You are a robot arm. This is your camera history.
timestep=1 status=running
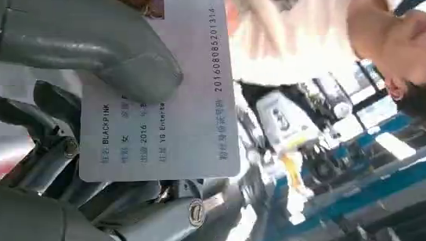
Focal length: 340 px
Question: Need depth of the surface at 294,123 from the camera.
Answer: The surface at 294,123 is at a depth of 1.67 m.

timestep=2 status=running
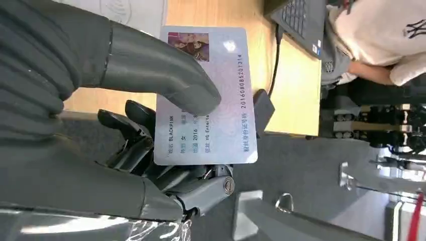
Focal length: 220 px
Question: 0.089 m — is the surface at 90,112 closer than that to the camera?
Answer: nope

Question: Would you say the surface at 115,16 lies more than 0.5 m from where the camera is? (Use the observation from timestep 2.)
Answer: nope

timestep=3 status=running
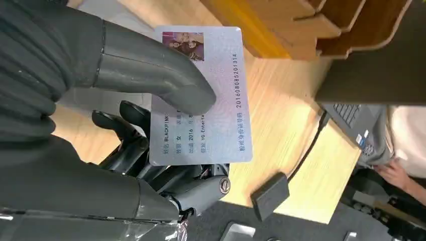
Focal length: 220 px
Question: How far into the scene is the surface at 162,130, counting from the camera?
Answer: The estimated depth of the surface at 162,130 from the camera is 0.12 m.

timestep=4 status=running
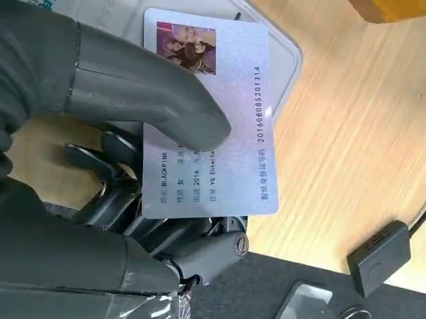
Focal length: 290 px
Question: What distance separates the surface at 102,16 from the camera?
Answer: The distance from the camera to the surface at 102,16 is 0.14 m.

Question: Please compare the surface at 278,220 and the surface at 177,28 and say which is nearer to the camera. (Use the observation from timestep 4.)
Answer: Depth-wise, of the surface at 278,220 and the surface at 177,28, the nearer is the surface at 177,28.

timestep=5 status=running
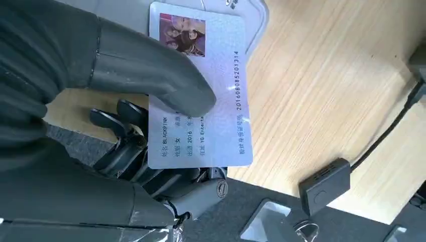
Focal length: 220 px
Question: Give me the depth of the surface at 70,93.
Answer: The camera's distance to the surface at 70,93 comes out to 0.14 m.

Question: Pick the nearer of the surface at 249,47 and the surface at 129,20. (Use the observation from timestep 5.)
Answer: Comparing how far the surface at 249,47 and the surface at 129,20 are from the camera, the nearer is the surface at 129,20.

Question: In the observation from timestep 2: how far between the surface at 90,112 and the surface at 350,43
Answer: The direct distance between the surface at 90,112 and the surface at 350,43 works out to 0.91 m.

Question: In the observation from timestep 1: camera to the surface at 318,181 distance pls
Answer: The estimated depth of the surface at 318,181 from the camera is 1.85 m.

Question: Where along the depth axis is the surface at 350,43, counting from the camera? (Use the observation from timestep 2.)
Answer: The surface at 350,43 appears at a camera distance of 0.80 m.

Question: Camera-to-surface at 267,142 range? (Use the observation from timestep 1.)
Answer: The range from the camera to the surface at 267,142 is 1.71 m.

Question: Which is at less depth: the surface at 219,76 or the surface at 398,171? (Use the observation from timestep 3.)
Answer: Between the surface at 219,76 and the surface at 398,171, the one closer to the camera is the surface at 219,76.

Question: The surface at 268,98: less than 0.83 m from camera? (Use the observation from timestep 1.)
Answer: nope

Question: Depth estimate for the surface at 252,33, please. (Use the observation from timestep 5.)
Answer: Relative to the camera, the surface at 252,33 sits at a depth of 0.17 m.

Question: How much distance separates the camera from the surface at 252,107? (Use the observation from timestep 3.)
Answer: Measured from the camera, the surface at 252,107 is 0.30 m away.

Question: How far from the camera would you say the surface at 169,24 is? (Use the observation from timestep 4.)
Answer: The distance between the lens and the surface at 169,24 is 0.14 m.

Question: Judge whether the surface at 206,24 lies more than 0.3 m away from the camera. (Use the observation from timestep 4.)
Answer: nope

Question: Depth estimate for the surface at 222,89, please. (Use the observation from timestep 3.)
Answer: From the lens, the surface at 222,89 is about 0.13 m away.

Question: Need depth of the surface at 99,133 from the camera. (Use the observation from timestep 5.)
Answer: The estimated depth of the surface at 99,133 from the camera is 0.16 m.

